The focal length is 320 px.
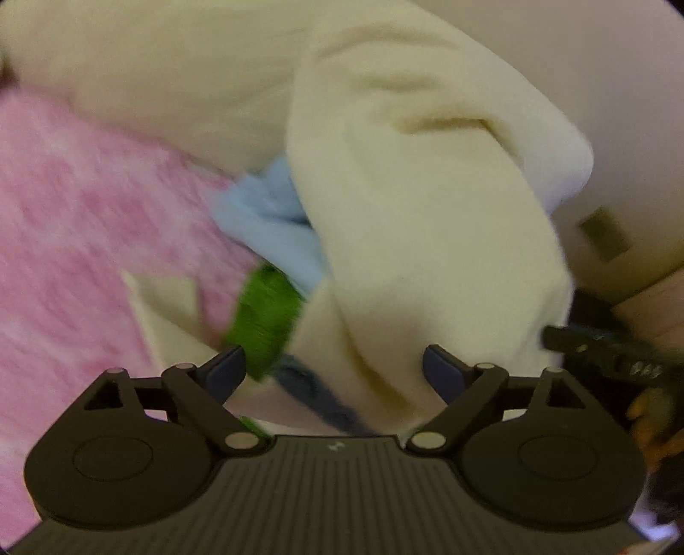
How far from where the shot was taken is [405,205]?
0.22 m

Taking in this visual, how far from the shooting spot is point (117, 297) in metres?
0.26

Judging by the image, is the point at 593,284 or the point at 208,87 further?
the point at 593,284

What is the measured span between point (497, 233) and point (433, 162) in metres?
0.08

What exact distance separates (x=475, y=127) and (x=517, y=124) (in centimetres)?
7.2

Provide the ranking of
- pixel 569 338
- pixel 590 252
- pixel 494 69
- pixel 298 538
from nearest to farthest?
pixel 298 538 < pixel 569 338 < pixel 494 69 < pixel 590 252

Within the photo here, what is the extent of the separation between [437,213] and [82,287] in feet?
1.09

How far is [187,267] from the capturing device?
0.29 m

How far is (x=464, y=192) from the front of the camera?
0.730ft

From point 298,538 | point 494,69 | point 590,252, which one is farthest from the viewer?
point 590,252

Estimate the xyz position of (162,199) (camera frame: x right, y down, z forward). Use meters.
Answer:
(-0.194, -0.085, 0.312)

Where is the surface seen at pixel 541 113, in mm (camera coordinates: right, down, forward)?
(235, -184, 270)

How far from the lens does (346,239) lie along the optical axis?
220 millimetres

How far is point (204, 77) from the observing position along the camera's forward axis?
0.866 feet

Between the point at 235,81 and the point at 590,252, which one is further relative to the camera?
the point at 590,252

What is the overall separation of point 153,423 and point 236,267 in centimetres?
26.1

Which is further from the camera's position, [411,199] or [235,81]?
[235,81]

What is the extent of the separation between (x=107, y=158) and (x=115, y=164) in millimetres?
18

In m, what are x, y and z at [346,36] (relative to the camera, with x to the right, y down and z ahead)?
(0.011, -0.214, 0.226)

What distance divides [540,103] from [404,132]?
19.7 cm

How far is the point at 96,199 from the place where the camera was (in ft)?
0.92

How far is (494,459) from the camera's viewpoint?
0.05m

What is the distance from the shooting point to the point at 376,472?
0.05 m
